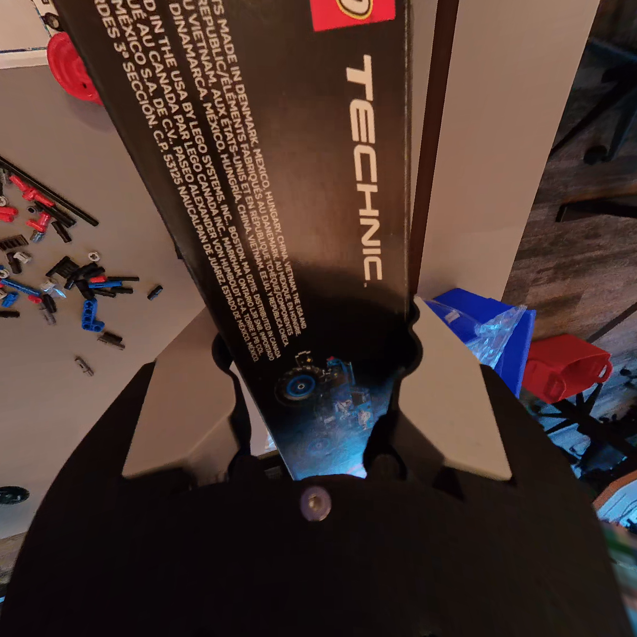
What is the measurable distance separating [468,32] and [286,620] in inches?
14.80

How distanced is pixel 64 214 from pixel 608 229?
226.7 centimetres

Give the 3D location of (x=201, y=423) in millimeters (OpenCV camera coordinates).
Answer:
(-29, 26, 67)

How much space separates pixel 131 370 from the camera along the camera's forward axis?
288 mm

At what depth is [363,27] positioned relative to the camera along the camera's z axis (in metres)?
0.060

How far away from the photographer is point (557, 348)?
1.728 meters

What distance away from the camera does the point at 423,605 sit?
3.9 cm

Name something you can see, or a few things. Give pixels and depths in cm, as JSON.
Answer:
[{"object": "red wheel hub", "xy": [69, 72], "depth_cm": 16.7}, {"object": "tall black set box", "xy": [275, 172], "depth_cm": 6.8}]

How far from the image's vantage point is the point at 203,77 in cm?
5.5

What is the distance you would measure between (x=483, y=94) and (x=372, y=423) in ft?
1.081

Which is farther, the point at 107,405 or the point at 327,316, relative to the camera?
the point at 107,405

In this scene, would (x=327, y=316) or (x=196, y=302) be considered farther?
(x=196, y=302)

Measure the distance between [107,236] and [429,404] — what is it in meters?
0.274

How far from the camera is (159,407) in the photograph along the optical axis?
0.234 feet

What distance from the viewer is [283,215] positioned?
0.073 m

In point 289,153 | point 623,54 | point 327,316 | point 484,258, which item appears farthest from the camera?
point 623,54

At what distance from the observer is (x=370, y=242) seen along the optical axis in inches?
3.41

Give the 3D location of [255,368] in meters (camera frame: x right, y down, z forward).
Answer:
(-0.023, 0.018, 0.096)
